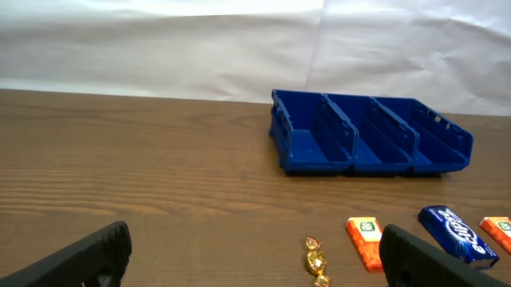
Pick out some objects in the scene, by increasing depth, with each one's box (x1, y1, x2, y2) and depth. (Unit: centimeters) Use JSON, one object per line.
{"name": "gold wrapped candy", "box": [305, 235, 331, 287], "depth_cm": 26.6}
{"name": "orange small box", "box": [346, 217, 383, 272], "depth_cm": 29.7}
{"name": "blue snack package", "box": [418, 206, 499, 269], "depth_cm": 30.1}
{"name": "blue plastic bin", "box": [377, 97, 473, 173], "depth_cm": 43.6}
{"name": "blue plastic bin", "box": [327, 94, 417, 173], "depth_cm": 44.6}
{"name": "blue plastic bin", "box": [270, 90, 357, 172], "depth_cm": 51.8}

